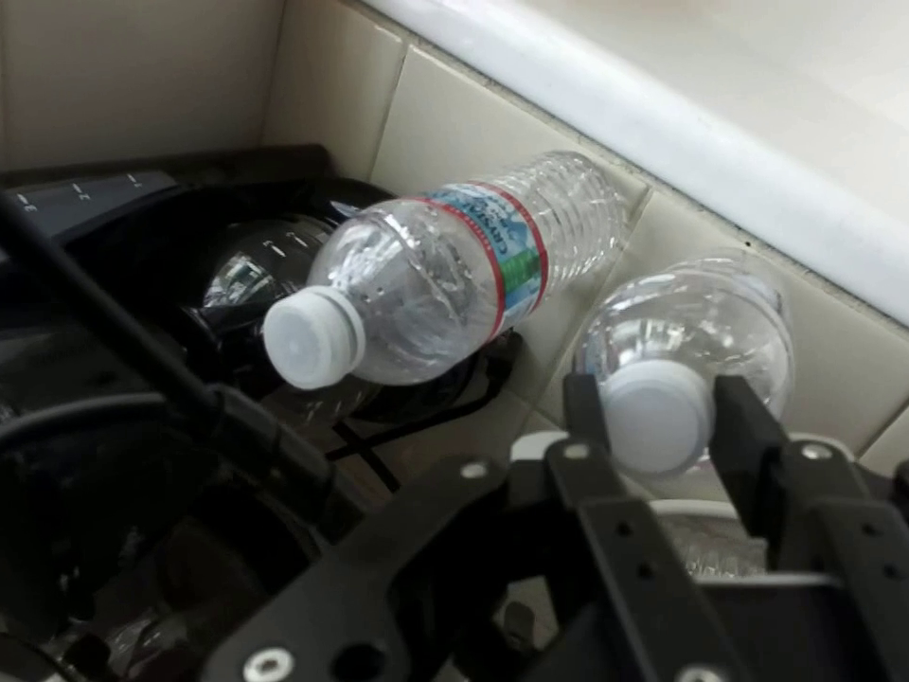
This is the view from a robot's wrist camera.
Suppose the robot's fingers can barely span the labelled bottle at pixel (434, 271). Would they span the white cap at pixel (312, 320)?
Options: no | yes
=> yes
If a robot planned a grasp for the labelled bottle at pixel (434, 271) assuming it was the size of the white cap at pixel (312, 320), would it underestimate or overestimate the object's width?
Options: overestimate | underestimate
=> underestimate
